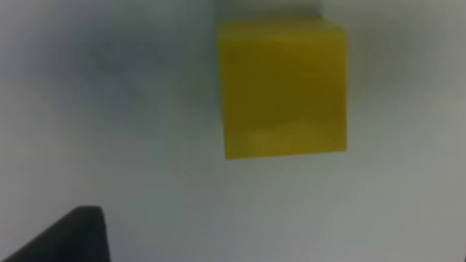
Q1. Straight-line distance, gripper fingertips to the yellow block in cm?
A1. 5.6 cm

